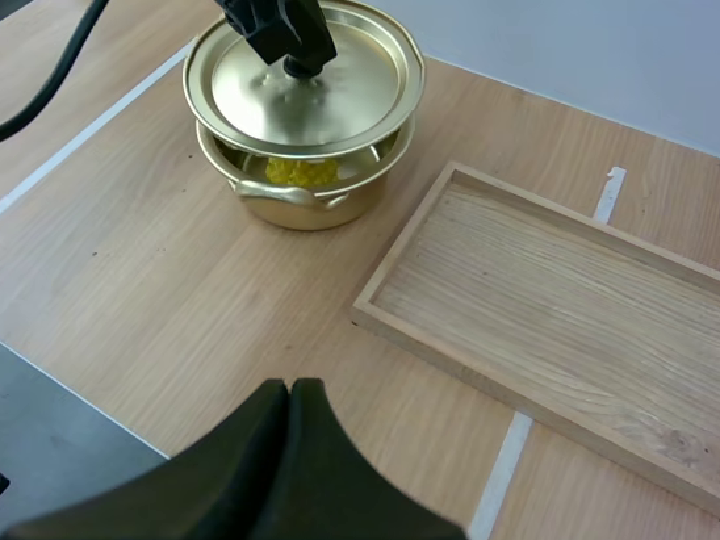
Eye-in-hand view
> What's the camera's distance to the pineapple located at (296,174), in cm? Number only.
35.2
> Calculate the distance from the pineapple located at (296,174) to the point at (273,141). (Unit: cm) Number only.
3.5
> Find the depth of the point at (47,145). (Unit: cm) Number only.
45.8
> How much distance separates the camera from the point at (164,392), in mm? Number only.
340
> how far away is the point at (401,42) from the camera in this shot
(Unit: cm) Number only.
36.8
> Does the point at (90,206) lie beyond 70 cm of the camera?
Nope.
